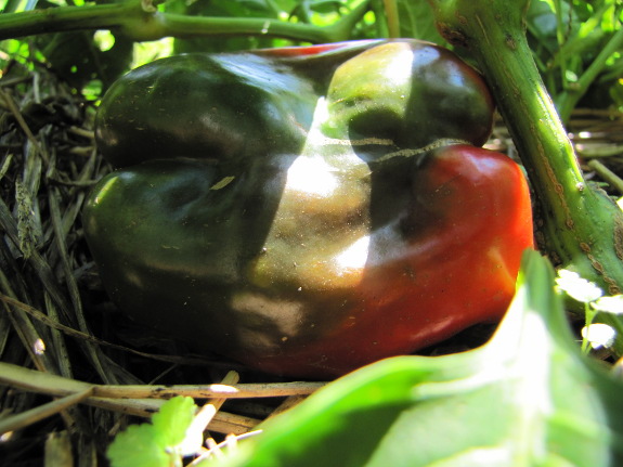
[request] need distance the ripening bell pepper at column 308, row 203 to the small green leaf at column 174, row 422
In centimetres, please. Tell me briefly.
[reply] Around 6.4 centimeters.
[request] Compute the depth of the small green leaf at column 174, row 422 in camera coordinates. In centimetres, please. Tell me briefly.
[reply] Estimated at 17.9 centimeters.
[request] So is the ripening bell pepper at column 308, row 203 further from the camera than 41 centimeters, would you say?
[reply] no
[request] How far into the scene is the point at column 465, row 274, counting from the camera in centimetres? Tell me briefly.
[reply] 22.1 centimeters from the camera.
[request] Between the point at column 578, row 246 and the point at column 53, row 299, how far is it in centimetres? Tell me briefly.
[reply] Estimated: 12.9 centimeters.
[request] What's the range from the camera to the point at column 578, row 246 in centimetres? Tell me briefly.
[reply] Close to 22.8 centimeters.
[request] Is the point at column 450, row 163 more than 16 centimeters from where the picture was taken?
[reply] yes
